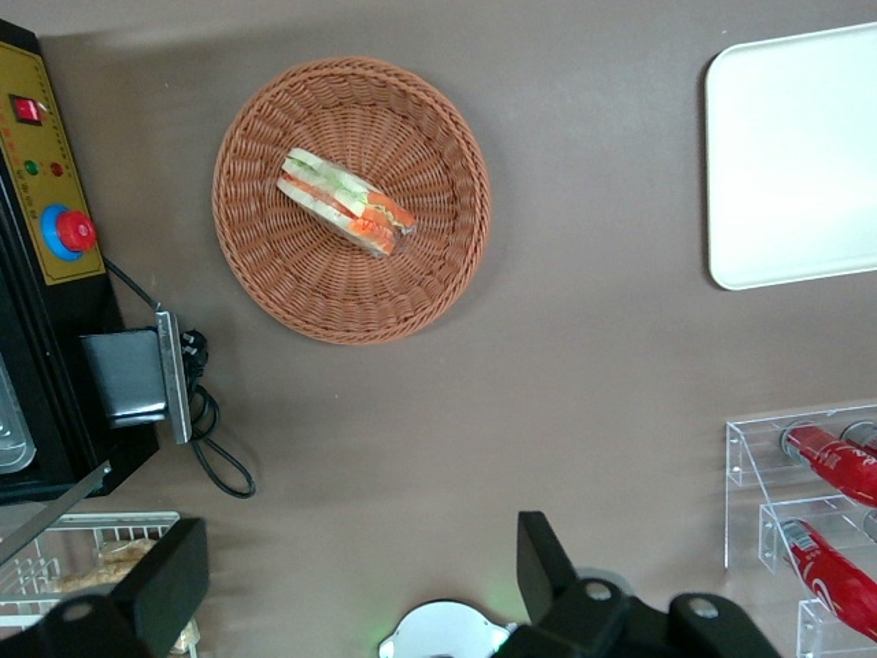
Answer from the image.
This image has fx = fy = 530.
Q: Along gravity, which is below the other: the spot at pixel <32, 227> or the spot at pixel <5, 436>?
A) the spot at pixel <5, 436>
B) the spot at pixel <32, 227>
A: B) the spot at pixel <32, 227>
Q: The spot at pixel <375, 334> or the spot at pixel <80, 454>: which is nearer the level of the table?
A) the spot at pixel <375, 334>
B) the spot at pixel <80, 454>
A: A) the spot at pixel <375, 334>
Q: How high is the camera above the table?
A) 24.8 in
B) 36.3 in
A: A) 24.8 in
